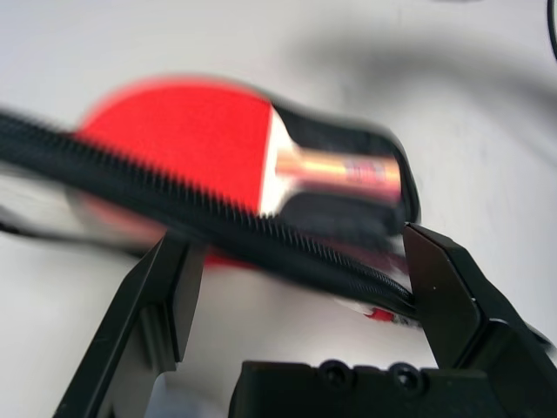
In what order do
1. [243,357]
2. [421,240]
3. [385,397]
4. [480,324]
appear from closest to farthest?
[385,397] → [480,324] → [421,240] → [243,357]

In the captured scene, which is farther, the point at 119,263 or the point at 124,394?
the point at 119,263

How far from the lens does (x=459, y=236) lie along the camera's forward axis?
0.894ft

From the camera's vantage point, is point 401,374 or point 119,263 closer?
point 401,374

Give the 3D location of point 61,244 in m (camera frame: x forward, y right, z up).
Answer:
(0.247, -0.156, -0.024)

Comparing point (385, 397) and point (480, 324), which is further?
point (480, 324)

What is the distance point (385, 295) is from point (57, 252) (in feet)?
0.768

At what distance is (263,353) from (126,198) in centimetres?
16.4

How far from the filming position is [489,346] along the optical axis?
0.081m

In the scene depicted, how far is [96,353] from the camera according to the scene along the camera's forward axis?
0.213 ft

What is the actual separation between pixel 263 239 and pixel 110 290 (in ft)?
0.603

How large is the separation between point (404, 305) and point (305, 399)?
2.69 inches

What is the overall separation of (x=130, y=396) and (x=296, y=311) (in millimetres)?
167

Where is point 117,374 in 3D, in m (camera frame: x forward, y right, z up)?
(0.064, -0.030, -0.030)

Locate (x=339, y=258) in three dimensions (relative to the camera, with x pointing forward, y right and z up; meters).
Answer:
(0.107, 0.019, -0.014)

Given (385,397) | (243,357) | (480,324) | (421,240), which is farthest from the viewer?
(243,357)

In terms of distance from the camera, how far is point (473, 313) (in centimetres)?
8.2

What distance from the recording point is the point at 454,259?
0.096 metres

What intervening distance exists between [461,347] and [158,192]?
86mm

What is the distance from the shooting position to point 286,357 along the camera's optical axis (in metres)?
0.214

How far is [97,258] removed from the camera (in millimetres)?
245

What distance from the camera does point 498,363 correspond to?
0.079 metres

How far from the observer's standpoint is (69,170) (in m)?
0.082
